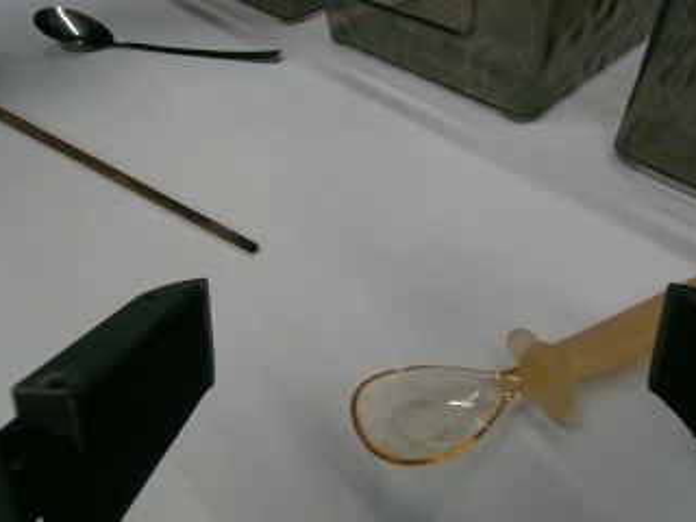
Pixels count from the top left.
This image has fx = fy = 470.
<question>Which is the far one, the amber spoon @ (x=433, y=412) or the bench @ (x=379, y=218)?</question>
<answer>The bench.</answer>
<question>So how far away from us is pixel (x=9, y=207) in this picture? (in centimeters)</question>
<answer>Approximately 22.8 centimeters.</answer>
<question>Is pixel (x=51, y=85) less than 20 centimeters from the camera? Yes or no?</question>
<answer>No.</answer>
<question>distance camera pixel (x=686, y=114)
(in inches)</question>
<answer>Approximately 6.1 inches.</answer>
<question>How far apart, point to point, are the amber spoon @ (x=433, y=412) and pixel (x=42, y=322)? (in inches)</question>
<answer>Approximately 5.7 inches.</answer>
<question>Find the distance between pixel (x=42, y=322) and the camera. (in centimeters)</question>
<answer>Approximately 17.8 centimeters.</answer>
